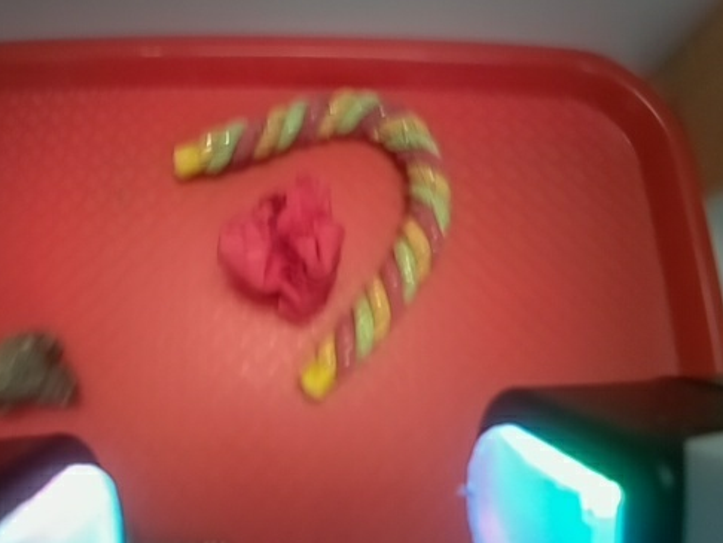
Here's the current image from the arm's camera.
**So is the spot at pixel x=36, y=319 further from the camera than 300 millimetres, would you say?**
no

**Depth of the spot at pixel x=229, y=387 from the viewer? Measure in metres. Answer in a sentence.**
In this image, the depth of the spot at pixel x=229, y=387 is roughly 0.194 metres.

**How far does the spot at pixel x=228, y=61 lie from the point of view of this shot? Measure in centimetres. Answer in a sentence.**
Relative to the camera, the spot at pixel x=228, y=61 sits at a depth of 22.3 centimetres.

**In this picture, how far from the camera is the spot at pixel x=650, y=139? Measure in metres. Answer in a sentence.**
In camera coordinates, the spot at pixel x=650, y=139 has a depth of 0.247 metres.

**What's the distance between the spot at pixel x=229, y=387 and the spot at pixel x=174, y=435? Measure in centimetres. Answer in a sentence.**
As the crow flies, the spot at pixel x=229, y=387 to the spot at pixel x=174, y=435 is 2.9 centimetres.

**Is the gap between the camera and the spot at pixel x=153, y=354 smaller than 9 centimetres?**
no

